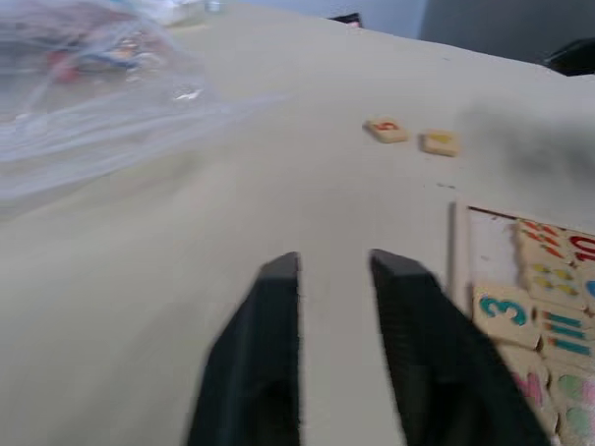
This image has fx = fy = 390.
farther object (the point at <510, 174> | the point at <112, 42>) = The point at <112, 42>
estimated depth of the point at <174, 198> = 23 cm
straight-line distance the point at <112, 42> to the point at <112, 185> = 22 cm
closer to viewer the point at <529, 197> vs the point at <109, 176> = The point at <109, 176>
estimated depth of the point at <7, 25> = 35 cm
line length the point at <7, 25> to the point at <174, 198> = 27 cm
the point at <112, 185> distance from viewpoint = 23 cm
